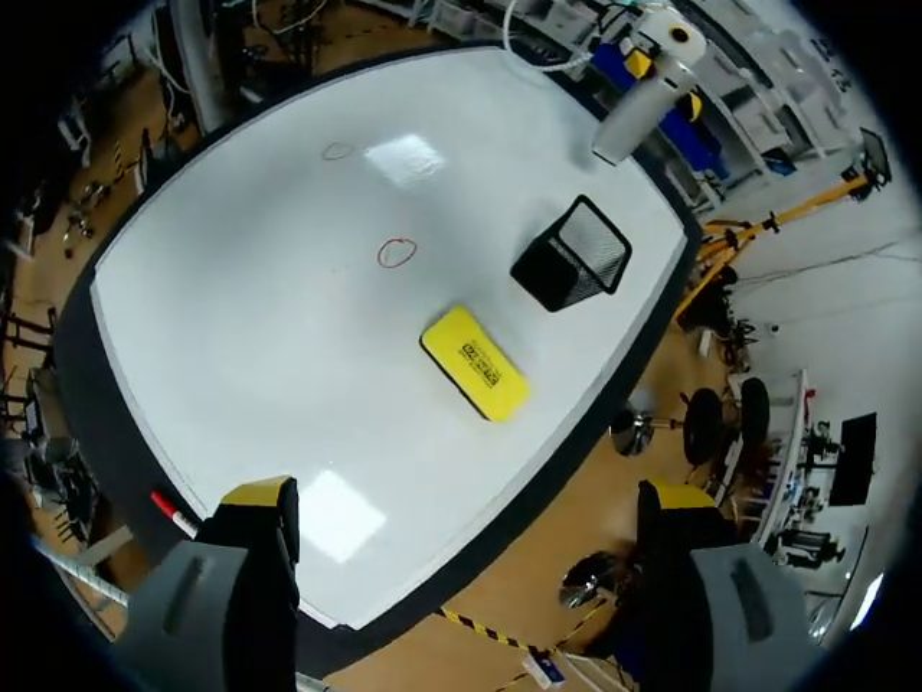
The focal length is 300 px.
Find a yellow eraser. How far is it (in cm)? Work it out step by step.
Position in the image: (455, 342)
Endpoints: (439, 320), (513, 410)
Size in pixels = sqrt((513 - 439)^2 + (410 - 320)^2) = 117 px
Physical size ≈ 10.8 cm
Depth = focal length * physical size / size in pixels = 300 * 10.8 / 117 = 27.7 cm
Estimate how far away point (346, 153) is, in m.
0.284
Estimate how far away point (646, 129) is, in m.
0.250
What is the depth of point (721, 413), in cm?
96.1
